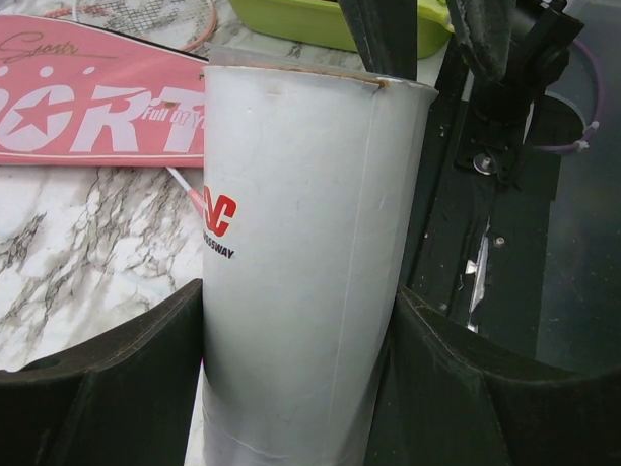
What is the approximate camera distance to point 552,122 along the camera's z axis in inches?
18.98

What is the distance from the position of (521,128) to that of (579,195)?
0.102m

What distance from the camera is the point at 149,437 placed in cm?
8.9

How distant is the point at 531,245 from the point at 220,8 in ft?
1.842

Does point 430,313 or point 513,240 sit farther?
point 513,240

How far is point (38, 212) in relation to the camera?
0.458 meters

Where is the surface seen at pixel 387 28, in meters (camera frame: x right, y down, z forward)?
(0.019, -0.051, 0.100)

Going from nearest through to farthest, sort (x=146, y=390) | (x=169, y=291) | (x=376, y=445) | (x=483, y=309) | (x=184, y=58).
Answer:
(x=146, y=390), (x=376, y=445), (x=483, y=309), (x=169, y=291), (x=184, y=58)

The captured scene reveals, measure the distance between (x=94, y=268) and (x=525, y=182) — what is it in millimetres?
479

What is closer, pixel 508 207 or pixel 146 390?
pixel 146 390

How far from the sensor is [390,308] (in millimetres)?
121

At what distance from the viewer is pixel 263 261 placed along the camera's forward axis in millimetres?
100

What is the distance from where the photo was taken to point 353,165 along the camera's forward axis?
0.092m

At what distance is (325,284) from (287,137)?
3.7 cm

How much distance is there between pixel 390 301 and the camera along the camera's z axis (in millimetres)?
119

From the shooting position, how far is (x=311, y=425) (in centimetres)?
11.5

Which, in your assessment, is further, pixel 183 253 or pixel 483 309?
pixel 183 253

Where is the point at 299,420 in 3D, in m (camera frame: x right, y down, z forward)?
(-0.003, 0.055, 0.114)

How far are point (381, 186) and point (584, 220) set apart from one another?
0.419 meters

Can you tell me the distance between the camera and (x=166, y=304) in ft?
0.391

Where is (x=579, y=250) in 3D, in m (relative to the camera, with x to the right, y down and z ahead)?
(0.276, 0.018, 0.398)

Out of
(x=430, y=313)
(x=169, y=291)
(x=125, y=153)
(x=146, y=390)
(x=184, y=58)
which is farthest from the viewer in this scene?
(x=184, y=58)

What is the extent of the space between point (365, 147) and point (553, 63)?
0.377 m
